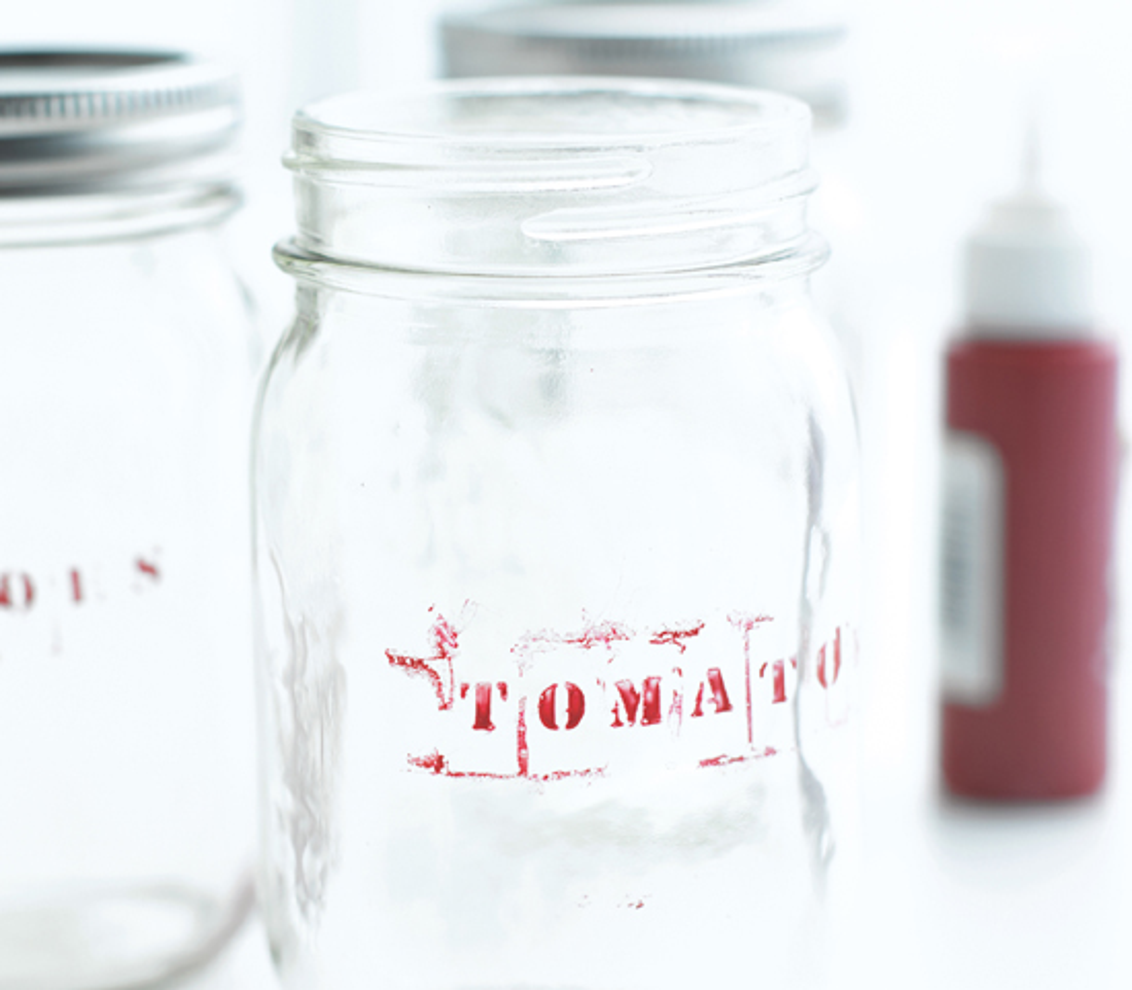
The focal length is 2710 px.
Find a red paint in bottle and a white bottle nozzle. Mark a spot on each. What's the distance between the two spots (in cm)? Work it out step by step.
Red paint in bottle: pixel (1030, 517), depth ~ 49.3 cm
White bottle nozzle: pixel (1028, 262), depth ~ 48.5 cm
Gap in the image plane ~ 4.6 cm
Depth gap = 49.3 - 48.5 = 0.8 cm
Total distance = sqrt(gap in the image plane**2 + depth gap**2) = sqrt(4.6**2 + 0.8**2) = 4.7 cm
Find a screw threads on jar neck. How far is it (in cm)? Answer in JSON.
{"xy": [554, 178], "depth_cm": 35.1}
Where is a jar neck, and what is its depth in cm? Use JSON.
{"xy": [554, 289], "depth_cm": 35.6}
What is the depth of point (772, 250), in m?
0.367
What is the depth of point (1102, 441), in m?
0.494
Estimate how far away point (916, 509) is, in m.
0.640
